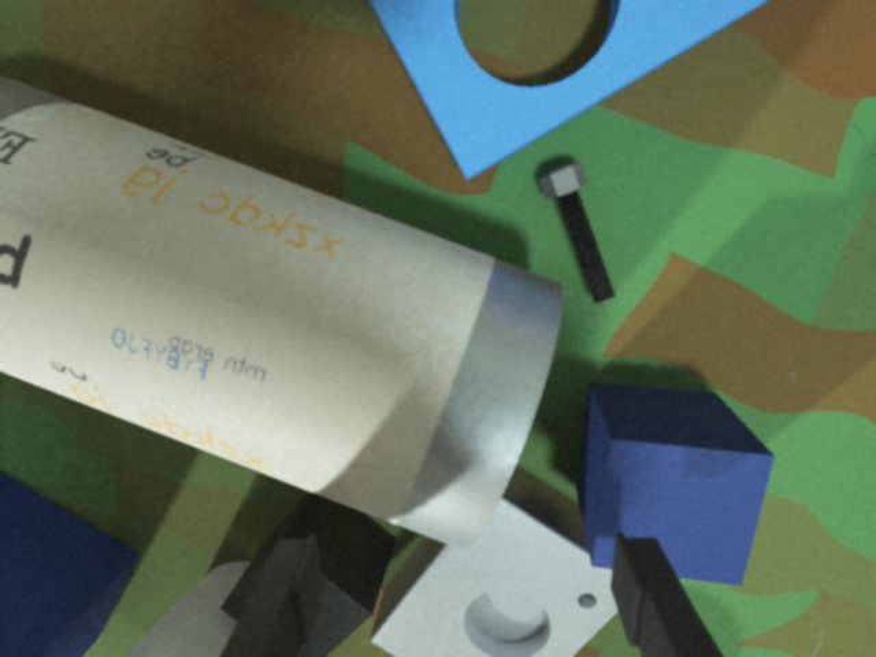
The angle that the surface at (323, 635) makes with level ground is 0 deg.
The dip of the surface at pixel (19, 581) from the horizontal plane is 90 deg.
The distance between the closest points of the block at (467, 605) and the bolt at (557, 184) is 53 millimetres.
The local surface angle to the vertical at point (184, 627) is 6 deg.
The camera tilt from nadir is 18 deg.
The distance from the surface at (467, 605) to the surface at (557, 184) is 117 millimetres.
